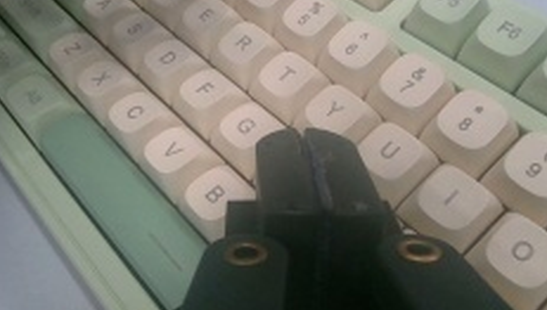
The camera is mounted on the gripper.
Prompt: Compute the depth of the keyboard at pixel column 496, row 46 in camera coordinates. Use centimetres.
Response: ~13.4 centimetres

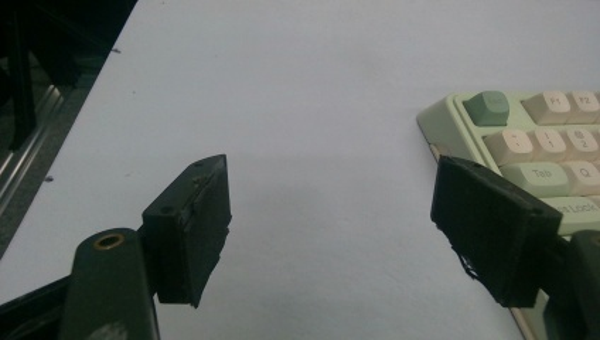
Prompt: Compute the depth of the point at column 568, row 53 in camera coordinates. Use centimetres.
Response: ~28.5 centimetres

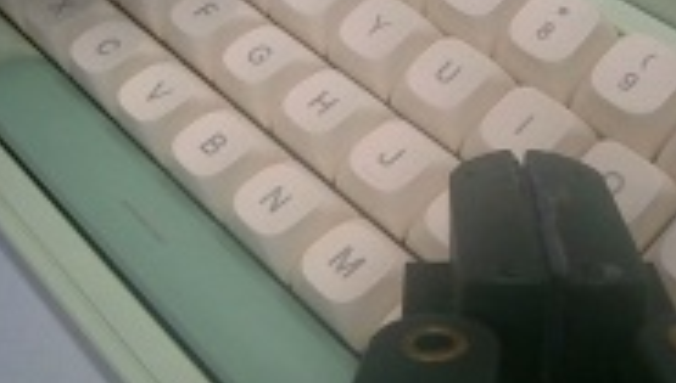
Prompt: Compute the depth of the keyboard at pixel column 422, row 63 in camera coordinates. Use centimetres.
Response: ~14.6 centimetres

